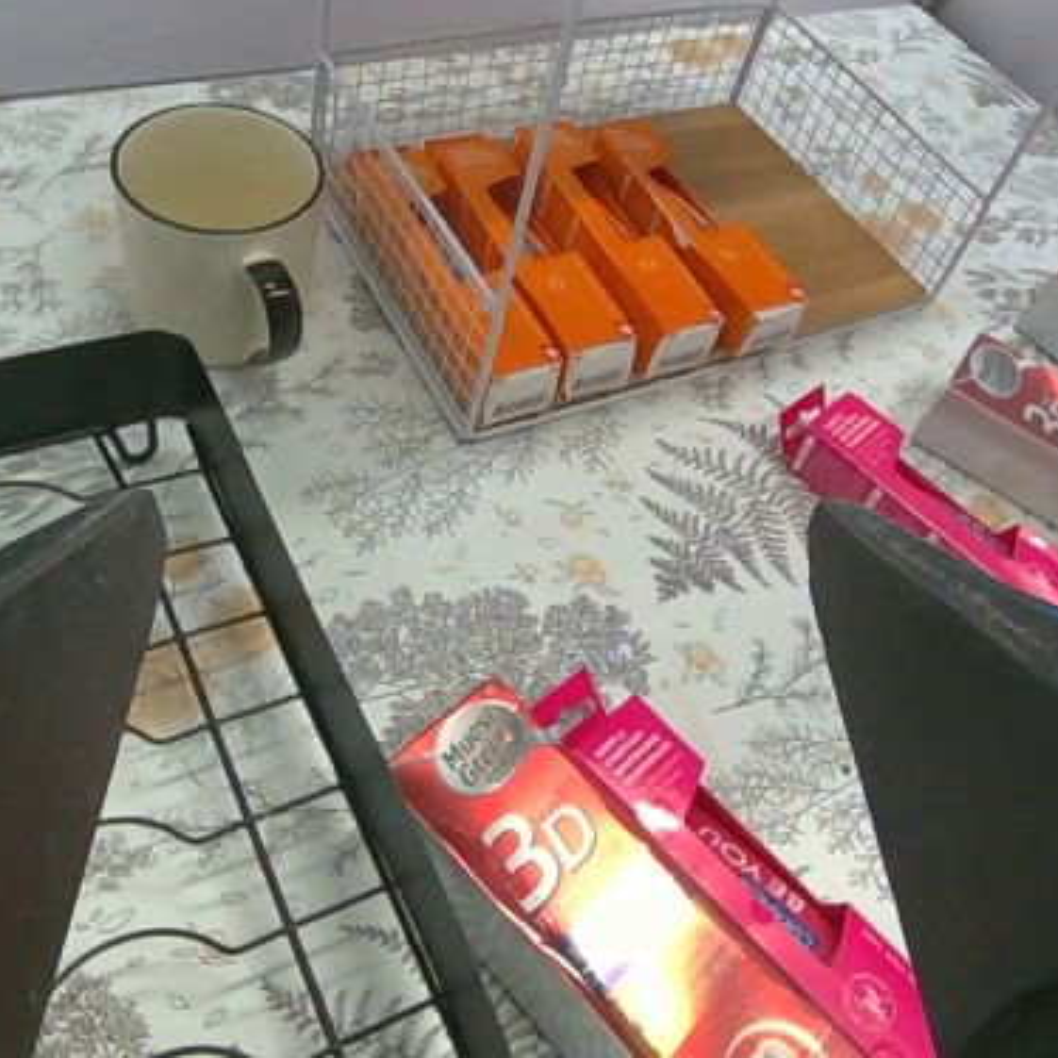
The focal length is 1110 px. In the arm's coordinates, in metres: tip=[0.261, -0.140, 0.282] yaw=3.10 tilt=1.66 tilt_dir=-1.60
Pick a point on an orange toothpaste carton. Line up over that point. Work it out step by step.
Orange toothpaste carton: pixel (479, 173)
Going straight down, the gripper lands at: (316, 1051)
Offset right in the image ≈ 0.033 m
Offset up in the image ≈ 0.385 m
Image right, in the arm's axes = (cos(yaw), sin(yaw)) = (cos(3.10), sin(3.10)) = (-0.999, 0.042)
Image up, in the arm's axes = (-sin(yaw), cos(yaw)) = (-0.042, -0.999)
Move = offset right × image right + offset up × image up = 0.033 × (-0.999, 0.042) + 0.385 × (-0.042, -0.999) = (-0.049, -0.383) m
Goal = tip + move = (0.261, -0.140) + (-0.049, -0.383) = (0.212, -0.523) m
Length of the move = √((-0.049)² + (-0.383)²) = 0.386 m
Lined up already (within 0.02 m)? 0.386 ≥ 0.02, so no
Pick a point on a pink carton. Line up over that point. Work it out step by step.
Pink carton: pixel (844, 448)
Going straight down, the gripper lands at: (316, 1051)
Offset right in the image ≈ 0.207 m
Offset up in the image ≈ 0.245 m
Image right, in the arm's axes = (cos(yaw), sin(yaw)) = (cos(3.10), sin(3.10)) = (-0.999, 0.042)
Image up, in the arm's axes = (-sin(yaw), cos(yaw)) = (-0.042, -0.999)
Move = offset right × image right + offset up × image up = 0.207 × (-0.999, 0.042) + 0.245 × (-0.042, -0.999) = (-0.217, -0.236) m
Goal = tip + move = (0.261, -0.140) + (-0.217, -0.236) = (0.044, -0.376) m
Length of the move = √((-0.217)² + (-0.236)²) = 0.321 m
Lined up already (within 0.02 m)? 0.321 ≥ 0.02, so no
